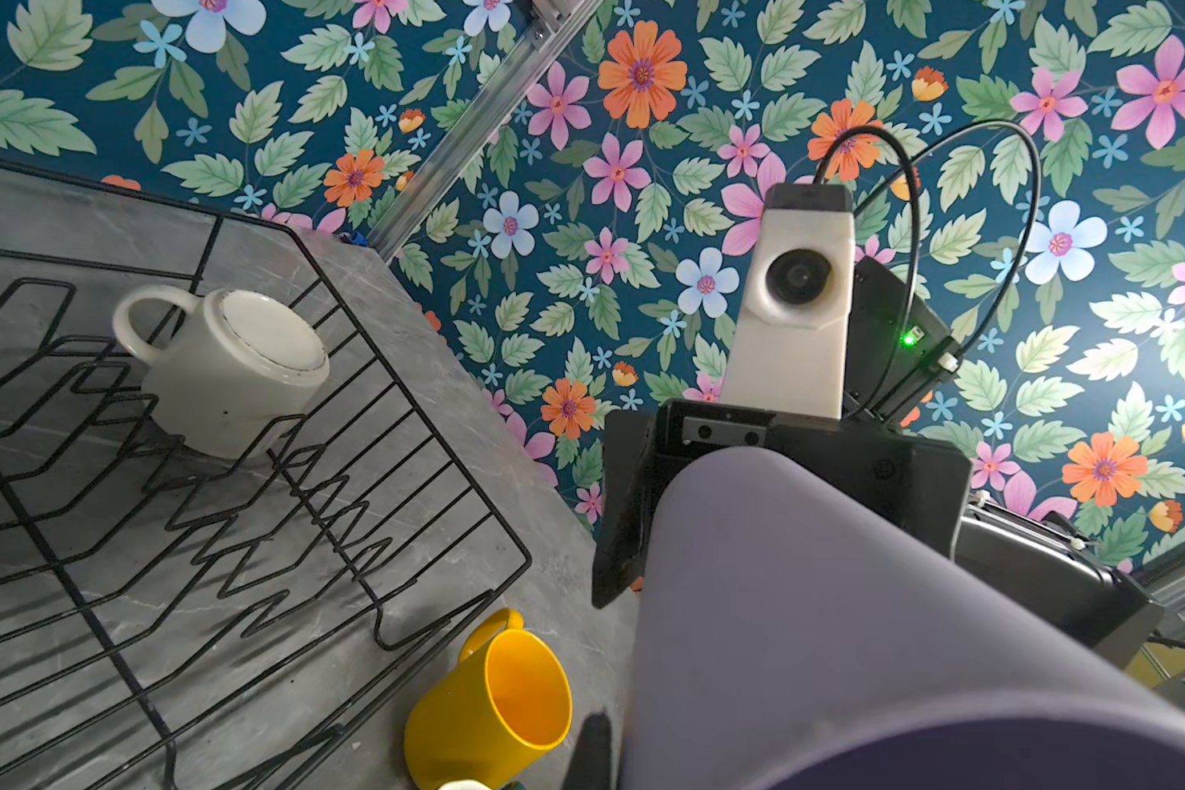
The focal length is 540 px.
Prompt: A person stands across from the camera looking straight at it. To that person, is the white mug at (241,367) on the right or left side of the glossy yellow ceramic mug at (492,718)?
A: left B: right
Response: B

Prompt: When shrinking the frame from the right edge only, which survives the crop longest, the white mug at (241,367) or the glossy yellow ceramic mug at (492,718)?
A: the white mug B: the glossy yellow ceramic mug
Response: A

